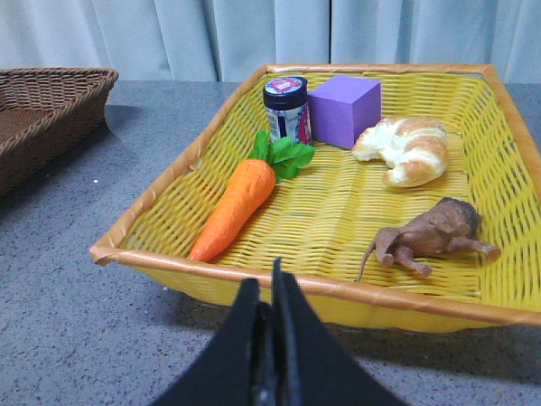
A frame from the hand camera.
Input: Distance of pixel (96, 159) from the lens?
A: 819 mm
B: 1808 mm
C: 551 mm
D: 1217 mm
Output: C
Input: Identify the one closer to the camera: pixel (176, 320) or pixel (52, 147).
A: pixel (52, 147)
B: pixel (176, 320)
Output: B
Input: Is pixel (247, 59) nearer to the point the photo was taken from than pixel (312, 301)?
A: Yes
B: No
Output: B
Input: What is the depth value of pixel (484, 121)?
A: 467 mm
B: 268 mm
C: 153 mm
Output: A
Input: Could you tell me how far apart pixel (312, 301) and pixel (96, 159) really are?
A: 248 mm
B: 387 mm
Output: B
